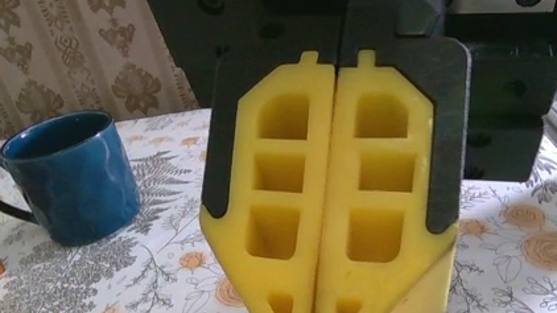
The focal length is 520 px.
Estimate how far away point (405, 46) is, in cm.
10.4
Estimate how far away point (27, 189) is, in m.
0.394
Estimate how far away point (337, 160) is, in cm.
10.0
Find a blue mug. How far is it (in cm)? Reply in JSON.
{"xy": [67, 164], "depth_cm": 38.0}
